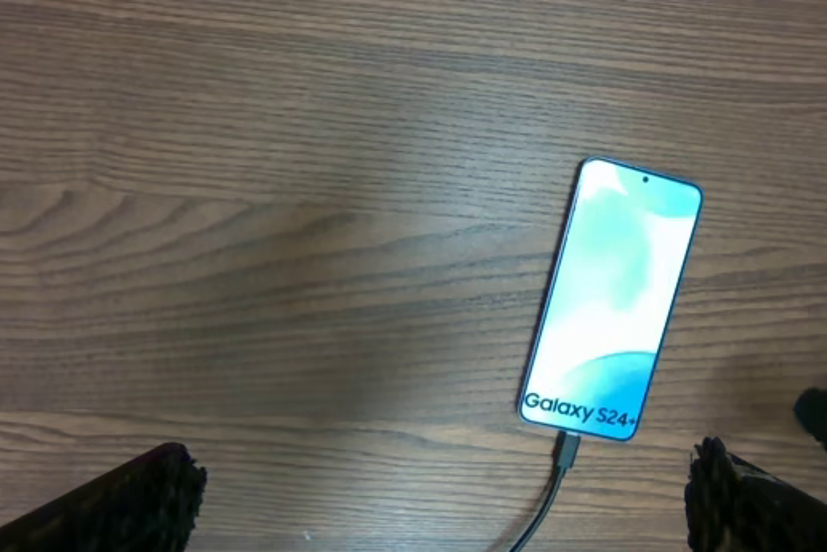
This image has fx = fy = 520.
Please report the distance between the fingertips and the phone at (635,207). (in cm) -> About 24.4 cm straight-line.
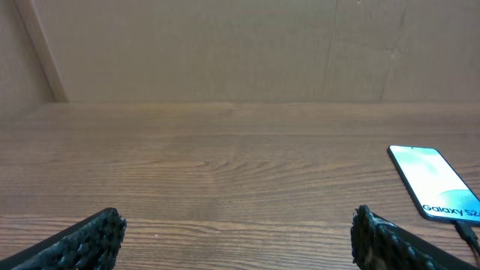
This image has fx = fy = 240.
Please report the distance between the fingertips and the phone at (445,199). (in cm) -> About 34.8 cm straight-line.
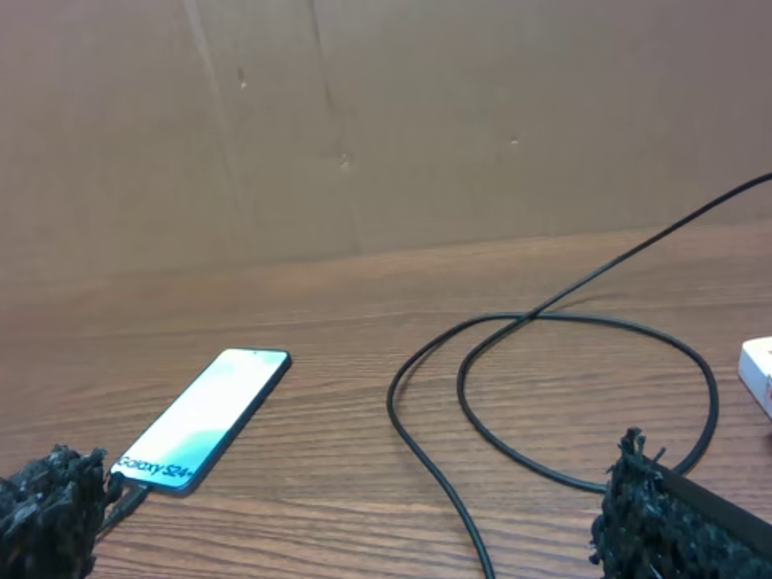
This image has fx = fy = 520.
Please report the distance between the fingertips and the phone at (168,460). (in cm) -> About 32.5 cm straight-line.
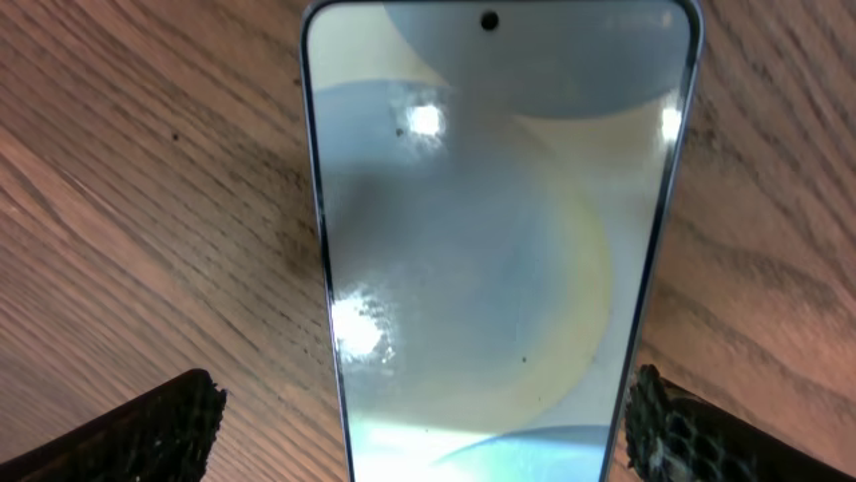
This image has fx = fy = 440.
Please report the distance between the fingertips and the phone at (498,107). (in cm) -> About 6.3 cm straight-line.
